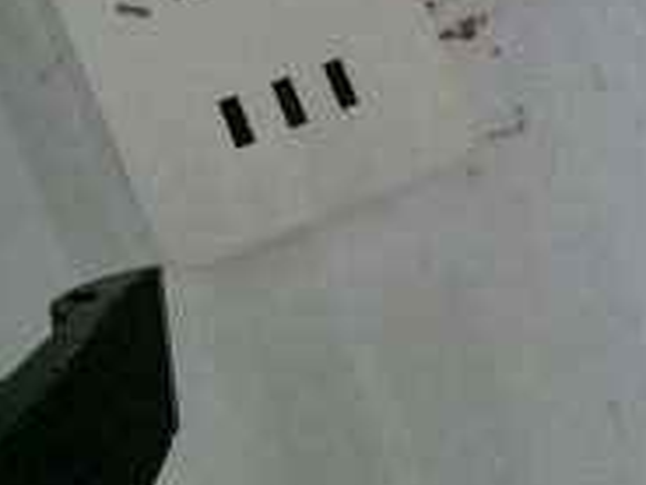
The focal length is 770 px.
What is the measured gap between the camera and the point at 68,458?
0.077m

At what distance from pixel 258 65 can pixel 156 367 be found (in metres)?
0.109

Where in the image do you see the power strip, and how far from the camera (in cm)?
(251, 50), 19.1 cm

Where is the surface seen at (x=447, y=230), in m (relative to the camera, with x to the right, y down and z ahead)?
(0.037, -0.004, 0.223)

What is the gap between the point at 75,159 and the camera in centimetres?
21.2

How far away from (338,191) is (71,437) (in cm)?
12.1

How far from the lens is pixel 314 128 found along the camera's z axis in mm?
191

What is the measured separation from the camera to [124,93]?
186mm

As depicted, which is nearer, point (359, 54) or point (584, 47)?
point (359, 54)

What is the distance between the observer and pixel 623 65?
0.235 meters

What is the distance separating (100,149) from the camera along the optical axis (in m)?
0.213

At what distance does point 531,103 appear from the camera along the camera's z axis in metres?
0.230

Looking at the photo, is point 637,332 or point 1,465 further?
point 637,332

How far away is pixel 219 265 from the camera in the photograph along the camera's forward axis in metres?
0.215

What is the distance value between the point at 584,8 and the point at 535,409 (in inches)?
4.94

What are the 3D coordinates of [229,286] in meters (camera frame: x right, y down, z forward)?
(-0.025, 0.012, 0.215)

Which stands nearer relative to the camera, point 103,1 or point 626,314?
point 103,1

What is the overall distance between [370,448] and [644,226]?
0.358ft
